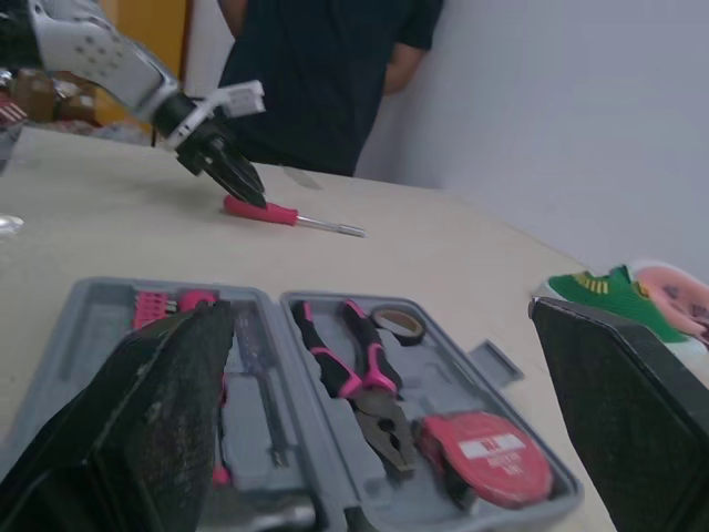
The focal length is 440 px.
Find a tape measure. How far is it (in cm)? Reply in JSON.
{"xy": [483, 459], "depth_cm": 21.2}
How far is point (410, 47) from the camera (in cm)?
102.7
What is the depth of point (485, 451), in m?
0.216
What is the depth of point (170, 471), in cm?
6.4
